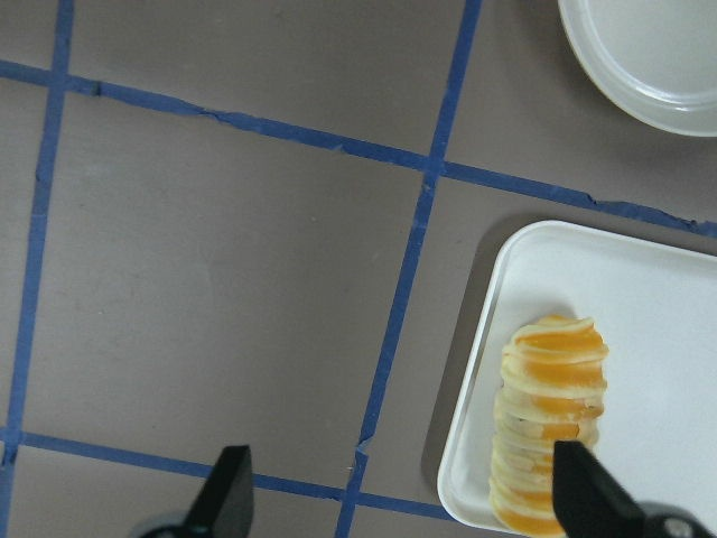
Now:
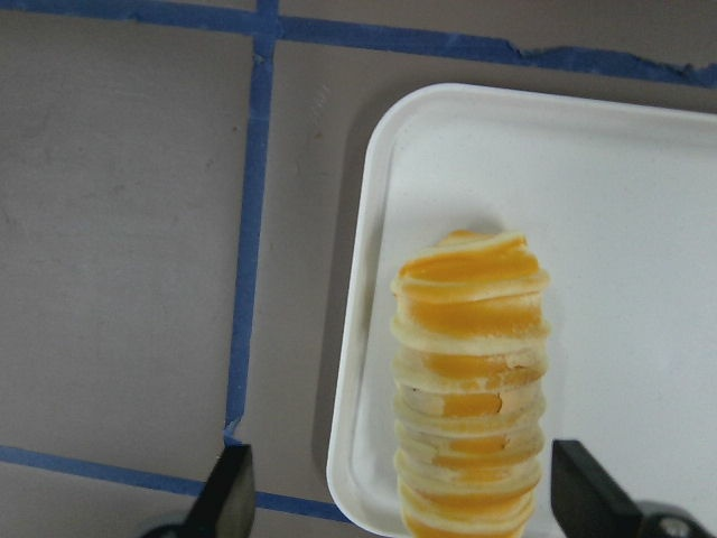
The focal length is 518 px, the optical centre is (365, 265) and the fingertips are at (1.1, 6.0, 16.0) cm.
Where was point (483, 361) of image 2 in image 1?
[571, 402]
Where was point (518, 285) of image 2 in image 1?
[595, 354]
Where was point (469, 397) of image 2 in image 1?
[560, 426]
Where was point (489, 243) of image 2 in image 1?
[579, 326]
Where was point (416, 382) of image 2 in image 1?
[523, 415]
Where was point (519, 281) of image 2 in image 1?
[596, 352]
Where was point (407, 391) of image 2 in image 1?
[513, 421]
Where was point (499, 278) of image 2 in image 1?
[585, 349]
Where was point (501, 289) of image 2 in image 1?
[586, 356]
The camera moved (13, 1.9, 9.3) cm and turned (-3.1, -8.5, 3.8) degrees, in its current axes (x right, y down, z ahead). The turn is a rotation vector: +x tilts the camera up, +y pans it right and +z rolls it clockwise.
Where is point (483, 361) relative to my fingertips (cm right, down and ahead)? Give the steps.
Match in image 1: (571, 402)
Lens distortion: small
Without the rotation = (571, 402) rotated by (3.1, 8.5, -3.8) degrees = (671, 364)
Parallax in x = 671 − 483 = 188 px
Pixels from centre = 671 − 365 = 306 px
Depth = (focal length × move right − pixels from centre × move ahead) / parallax = (518 × 13 − 306 × 9.3) / 188 = (6734 − 2845.8) / 188 = 3888.2 / 188 = 20.7 cm
Right of the camera = (x − centre x) × depth / focal length = (483 − 365) × 20.7 / 518 = 4.7 cm
Down from the camera = (y − centre y) × depth / focal length = (361 − 265) × 20.7 / 518 = 3.8 cm
Offset = (right, down, depth) − fingertips = (4.7, 3.8, 20.7) − (1.1, 6.0, 16.0) = (3.6, -2.2, 4.7) cm
Would the fingertips close on that exact spot? no
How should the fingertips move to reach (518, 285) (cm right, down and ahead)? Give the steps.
Match in image 1: (595, 354)
Lens distortion: small
Without the rotation = (595, 354) rotated by (3.1, 8.5, -3.8) degrees = (697, 312)
Parallax in x = 697 − 518 = 179 px
Pixels from centre = 697 − 365 = 332 px
Depth = (focal length × move right − pixels from centre × move ahead) / parallax = (518 × 13 − 332 × 9.3) / 179 = (6734 − 3087.6) / 179 = 3646.4 / 179 = 20.4 cm
Right of the camera = (x − centre x) × depth / focal length = (518 − 365) × 20.4 / 518 = 6.0 cm
Down from the camera = (y − centre y) × depth / focal length = (285 − 265) × 20.4 / 518 = 0.8 cm
Offset = (right, down, depth) − fingertips = (6.0, 0.8, 20.4) − (1.1, 6.0, 16.0) = (4.9, -5.2, 4.4) cm
Would the fingertips close on that exact spot? no
